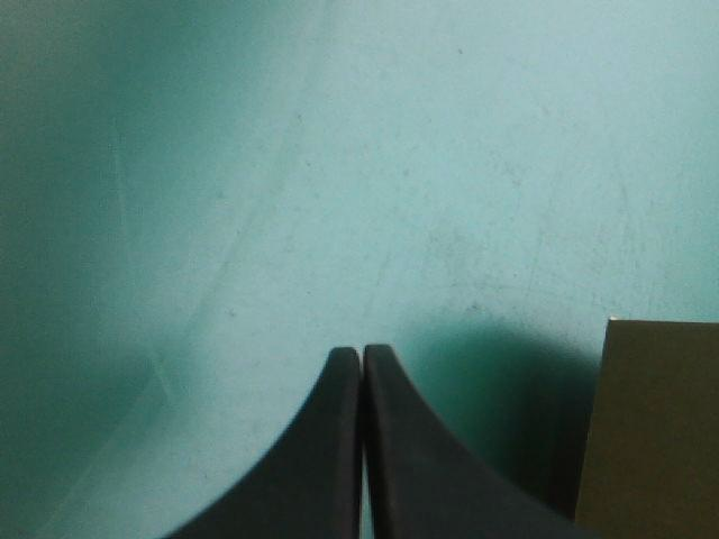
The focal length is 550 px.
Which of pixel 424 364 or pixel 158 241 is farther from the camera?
pixel 424 364

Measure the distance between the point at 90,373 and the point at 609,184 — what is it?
0.320 meters

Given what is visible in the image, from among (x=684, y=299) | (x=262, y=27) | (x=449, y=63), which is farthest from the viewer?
(x=684, y=299)

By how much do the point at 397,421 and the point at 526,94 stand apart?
0.300 meters

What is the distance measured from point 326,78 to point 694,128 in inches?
12.01

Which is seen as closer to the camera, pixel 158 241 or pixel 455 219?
pixel 158 241

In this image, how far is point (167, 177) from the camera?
0.766 feet

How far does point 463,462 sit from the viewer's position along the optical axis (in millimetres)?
74

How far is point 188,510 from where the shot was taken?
0.218 m

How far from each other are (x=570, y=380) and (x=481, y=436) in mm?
71

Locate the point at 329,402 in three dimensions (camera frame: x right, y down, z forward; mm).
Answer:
(-4, 26, 91)

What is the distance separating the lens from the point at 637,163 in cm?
38.3

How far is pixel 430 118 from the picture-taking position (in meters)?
0.305

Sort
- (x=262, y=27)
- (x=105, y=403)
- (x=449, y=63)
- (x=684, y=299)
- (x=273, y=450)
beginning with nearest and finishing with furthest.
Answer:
1. (x=273, y=450)
2. (x=105, y=403)
3. (x=262, y=27)
4. (x=449, y=63)
5. (x=684, y=299)

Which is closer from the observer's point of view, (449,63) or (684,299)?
(449,63)

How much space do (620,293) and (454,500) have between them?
0.329m

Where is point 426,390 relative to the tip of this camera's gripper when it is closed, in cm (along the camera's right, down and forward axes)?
(3.4, 4.2, 15.6)

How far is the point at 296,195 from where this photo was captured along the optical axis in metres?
0.260

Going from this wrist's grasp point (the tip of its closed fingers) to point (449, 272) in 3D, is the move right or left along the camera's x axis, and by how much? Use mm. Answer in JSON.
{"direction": "right", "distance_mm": 49}

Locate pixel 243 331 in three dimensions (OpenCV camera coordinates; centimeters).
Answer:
(-4.8, 3.9, 23.8)

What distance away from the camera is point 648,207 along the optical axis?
14.98 inches

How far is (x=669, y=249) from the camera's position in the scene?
1.258 ft

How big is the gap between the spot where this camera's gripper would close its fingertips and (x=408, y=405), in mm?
31

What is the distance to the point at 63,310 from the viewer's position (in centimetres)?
20.8

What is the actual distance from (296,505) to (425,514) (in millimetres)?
15

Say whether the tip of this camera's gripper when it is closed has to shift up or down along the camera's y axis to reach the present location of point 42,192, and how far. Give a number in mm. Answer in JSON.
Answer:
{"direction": "up", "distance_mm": 50}

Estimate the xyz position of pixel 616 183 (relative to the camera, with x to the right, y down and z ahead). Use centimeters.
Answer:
(17.2, -3.9, 36.9)
